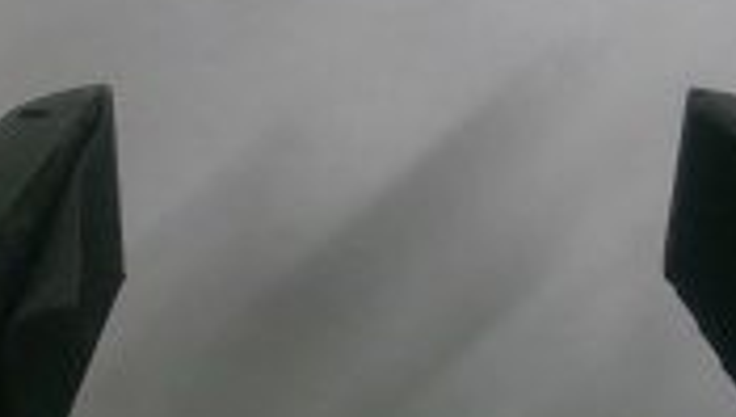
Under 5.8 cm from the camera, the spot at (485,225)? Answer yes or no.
No
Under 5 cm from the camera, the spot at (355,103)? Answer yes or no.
No
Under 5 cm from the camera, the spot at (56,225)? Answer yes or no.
No
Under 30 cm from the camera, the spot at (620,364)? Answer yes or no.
Yes
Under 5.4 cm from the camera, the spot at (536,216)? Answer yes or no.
No
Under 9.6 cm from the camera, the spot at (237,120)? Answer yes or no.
No
